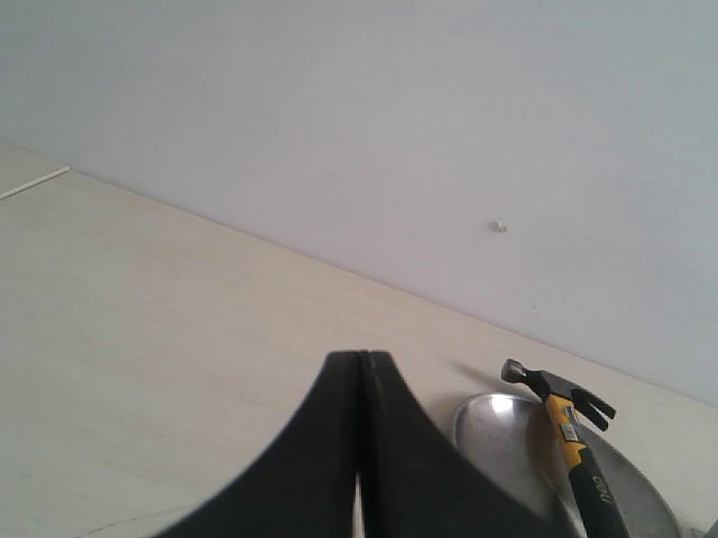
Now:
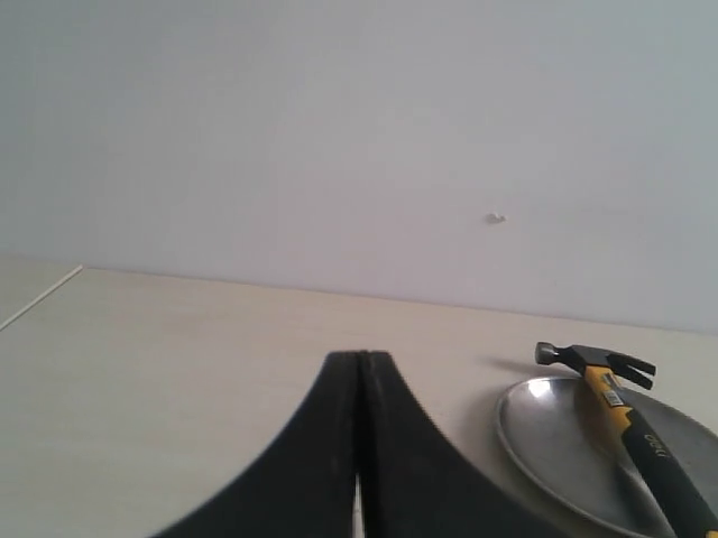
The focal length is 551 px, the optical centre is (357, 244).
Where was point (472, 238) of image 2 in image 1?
[470, 241]
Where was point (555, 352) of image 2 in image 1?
[523, 373]
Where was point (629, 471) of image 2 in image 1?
[567, 506]
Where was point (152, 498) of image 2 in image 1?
[93, 421]
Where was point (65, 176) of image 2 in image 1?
[75, 71]
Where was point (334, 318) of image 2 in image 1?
[314, 285]
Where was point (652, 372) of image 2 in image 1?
[611, 416]
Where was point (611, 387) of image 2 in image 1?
[570, 421]
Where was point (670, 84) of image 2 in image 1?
[706, 139]
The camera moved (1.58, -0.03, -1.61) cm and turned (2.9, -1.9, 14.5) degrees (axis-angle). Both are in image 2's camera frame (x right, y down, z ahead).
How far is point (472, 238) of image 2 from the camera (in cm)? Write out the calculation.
Same point in image 1: (470, 241)
Lens distortion: small
With the camera's turn undone = (470, 241) rotated by (-2.9, 1.9, -14.5) degrees = (488, 238)
Parallax in x = 488 - 472 = 16 px
Pixels from centre = 488 - 357 = 131 px
Depth = (focal length * move right - pixels from centre * move ahead) / parallax = (551 * 1.58 - 131 * (-1.61)) / 16 = (870.58 - (-210.91)) / 16 = 1081.49 / 16 = 67.6 cm
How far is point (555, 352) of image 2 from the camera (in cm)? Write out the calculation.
Same point in image 1: (523, 373)
Lens distortion: small
With the camera's turn undone = (523, 373) rotated by (-2.9, 1.9, -14.5) degrees = (576, 355)
Parallax in x = 576 - 555 = 21 px
Pixels from centre = 576 - 357 = 219 px
Depth = (focal length * move right - pixels from centre * move ahead) / parallax = (551 * 1.58 - 219 * (-1.61)) / 21 = (870.58 - (-352.59)) / 21 = 1223.17 / 21 = 58.2 cm
